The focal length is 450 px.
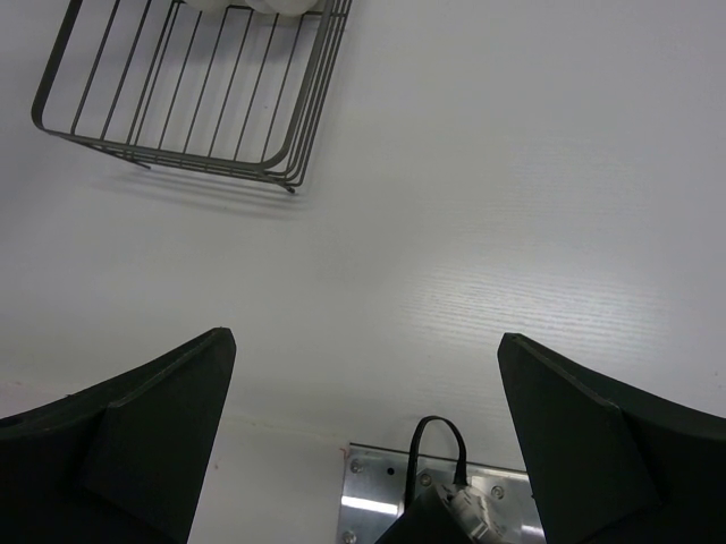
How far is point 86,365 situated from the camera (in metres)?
0.460

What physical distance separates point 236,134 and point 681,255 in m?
0.445

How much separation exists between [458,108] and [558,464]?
40.0 cm

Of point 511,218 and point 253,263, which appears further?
point 253,263

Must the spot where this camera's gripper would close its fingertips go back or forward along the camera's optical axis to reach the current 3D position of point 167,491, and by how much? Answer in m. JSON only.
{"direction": "back", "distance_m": 0.048}

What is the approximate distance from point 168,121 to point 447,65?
1.015 ft

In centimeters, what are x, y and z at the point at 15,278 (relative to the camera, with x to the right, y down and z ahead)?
(-39.9, 0.1, 49.4)

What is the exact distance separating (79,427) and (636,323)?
1.357 ft

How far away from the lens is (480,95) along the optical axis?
43.8cm

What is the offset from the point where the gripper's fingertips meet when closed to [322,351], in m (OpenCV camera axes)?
(-0.043, 0.049, 0.272)

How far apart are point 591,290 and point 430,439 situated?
193mm

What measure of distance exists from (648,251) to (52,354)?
0.597 metres

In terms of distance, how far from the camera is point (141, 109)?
1.650 feet

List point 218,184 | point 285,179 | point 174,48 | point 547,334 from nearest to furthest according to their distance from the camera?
point 547,334
point 285,179
point 218,184
point 174,48

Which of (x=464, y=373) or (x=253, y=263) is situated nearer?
(x=464, y=373)

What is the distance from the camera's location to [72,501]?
6.9 cm

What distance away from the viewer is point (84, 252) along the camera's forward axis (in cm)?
48.4

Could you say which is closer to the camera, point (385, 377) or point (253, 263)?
point (385, 377)

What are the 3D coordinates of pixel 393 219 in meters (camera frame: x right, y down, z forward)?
(0.021, -0.056, 0.432)

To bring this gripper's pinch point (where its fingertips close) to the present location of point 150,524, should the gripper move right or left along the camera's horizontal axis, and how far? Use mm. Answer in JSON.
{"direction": "left", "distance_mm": 44}

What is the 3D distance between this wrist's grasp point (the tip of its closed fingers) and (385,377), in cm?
26.8

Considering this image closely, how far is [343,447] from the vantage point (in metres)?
0.401

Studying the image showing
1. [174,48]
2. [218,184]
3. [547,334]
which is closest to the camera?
[547,334]

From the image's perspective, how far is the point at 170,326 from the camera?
45.1cm

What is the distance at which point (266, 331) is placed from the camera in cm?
43.3

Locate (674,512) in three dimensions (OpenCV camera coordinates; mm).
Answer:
(45, 35, 65)

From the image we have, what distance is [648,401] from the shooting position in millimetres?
87
